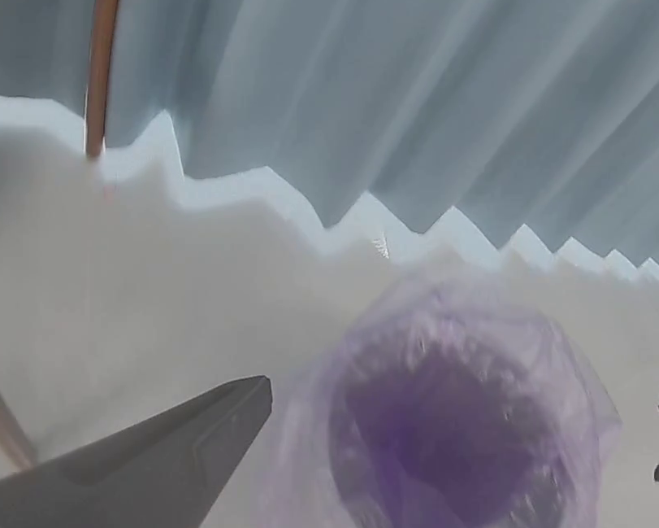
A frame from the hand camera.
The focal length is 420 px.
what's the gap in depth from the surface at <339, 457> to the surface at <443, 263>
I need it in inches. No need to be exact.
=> approximately 20 inches
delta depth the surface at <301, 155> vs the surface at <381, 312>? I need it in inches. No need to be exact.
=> approximately 13 inches
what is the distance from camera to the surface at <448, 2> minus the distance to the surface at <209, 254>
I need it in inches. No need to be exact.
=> approximately -8 inches
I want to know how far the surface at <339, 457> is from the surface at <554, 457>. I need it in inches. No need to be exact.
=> approximately 7 inches
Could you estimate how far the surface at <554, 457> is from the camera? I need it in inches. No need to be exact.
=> approximately 12 inches
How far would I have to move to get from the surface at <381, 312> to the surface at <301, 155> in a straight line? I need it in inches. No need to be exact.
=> approximately 15 inches
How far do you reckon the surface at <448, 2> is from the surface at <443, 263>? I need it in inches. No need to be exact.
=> approximately 19 inches
